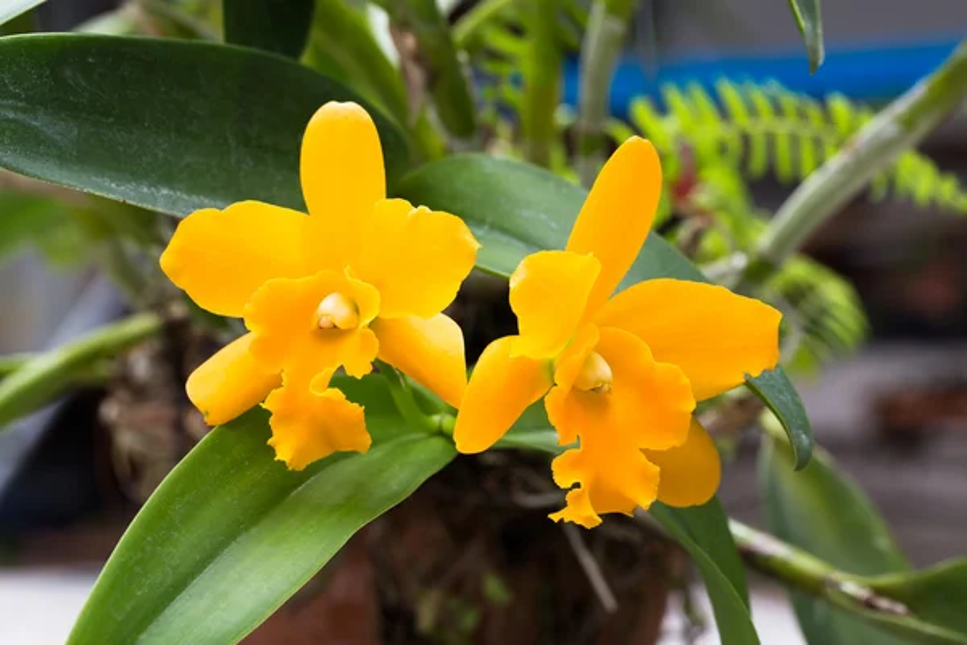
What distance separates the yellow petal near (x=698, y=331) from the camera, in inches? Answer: That's 9.8 in.
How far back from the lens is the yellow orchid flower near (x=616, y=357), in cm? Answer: 24.6 cm or so.
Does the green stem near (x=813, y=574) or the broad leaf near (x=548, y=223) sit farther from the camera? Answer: Farther: the green stem
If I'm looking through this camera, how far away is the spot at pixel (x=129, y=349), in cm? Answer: It's 45.0 cm away.
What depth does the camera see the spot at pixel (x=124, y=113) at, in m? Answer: It's 0.267 m away.
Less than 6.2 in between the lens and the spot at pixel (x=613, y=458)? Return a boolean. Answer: False
